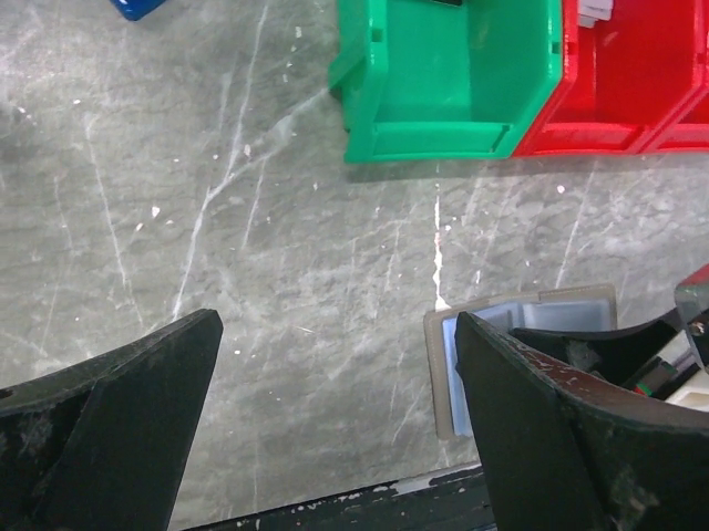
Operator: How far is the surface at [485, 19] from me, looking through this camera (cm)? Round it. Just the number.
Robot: 30
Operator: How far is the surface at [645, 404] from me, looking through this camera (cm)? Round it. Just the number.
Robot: 7
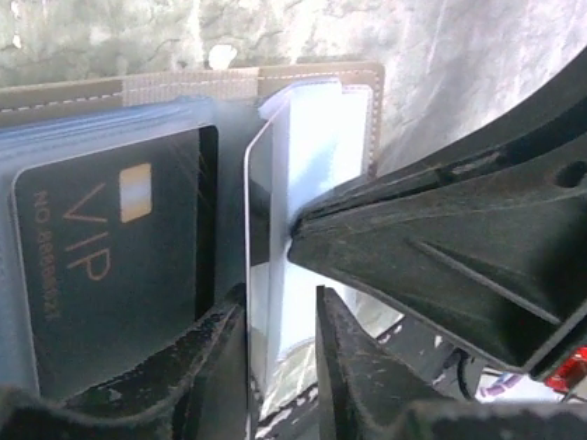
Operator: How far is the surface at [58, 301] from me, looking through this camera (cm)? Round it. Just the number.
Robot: 11
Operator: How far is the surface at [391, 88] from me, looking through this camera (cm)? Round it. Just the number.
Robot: 20
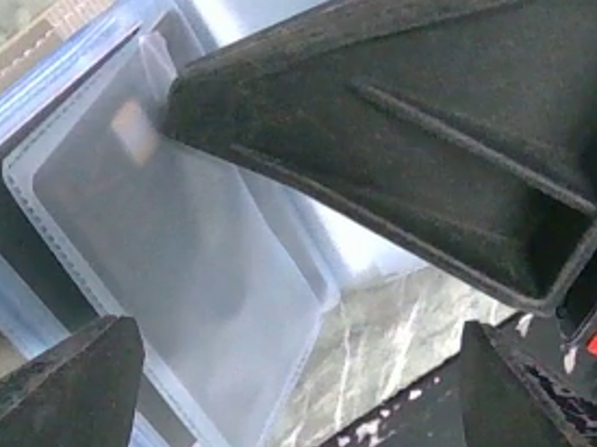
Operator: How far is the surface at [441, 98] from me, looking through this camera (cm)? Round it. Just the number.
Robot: 15
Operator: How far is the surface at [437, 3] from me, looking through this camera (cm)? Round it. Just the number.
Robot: 14
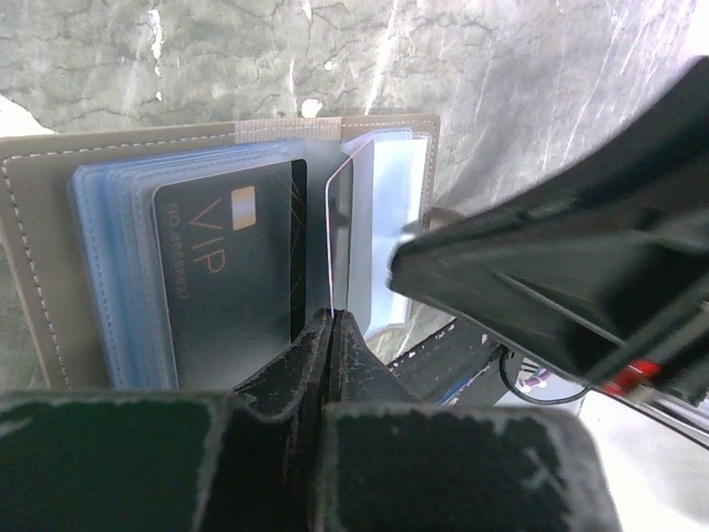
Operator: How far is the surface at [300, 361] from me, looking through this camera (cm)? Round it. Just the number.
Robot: 10
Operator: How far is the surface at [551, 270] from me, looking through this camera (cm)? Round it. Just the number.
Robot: 14
